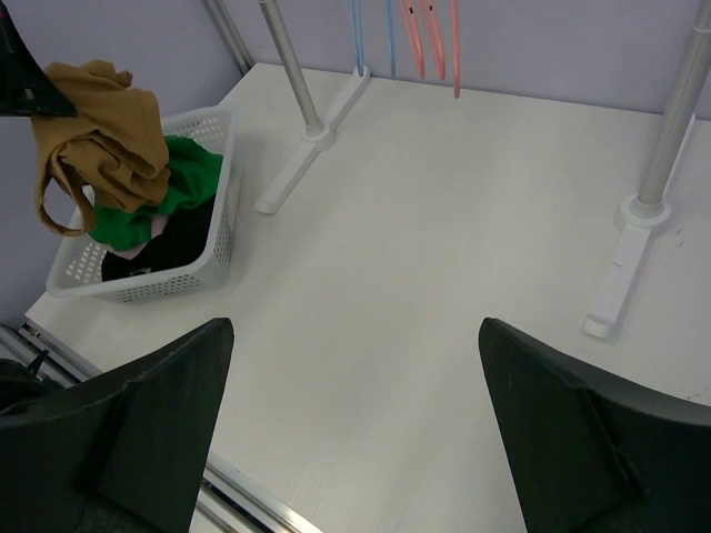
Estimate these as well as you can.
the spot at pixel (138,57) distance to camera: 812mm
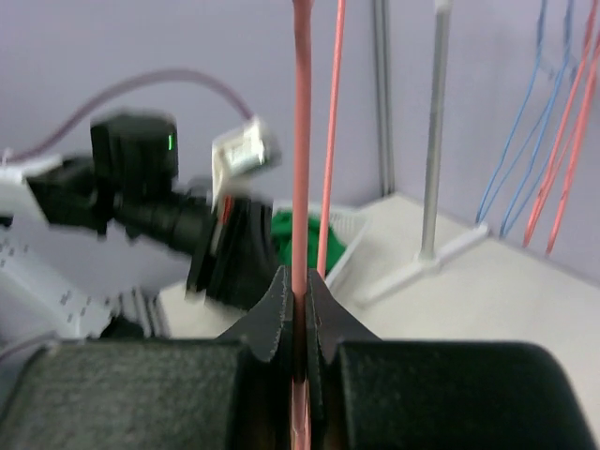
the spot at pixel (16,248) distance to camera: 488mm
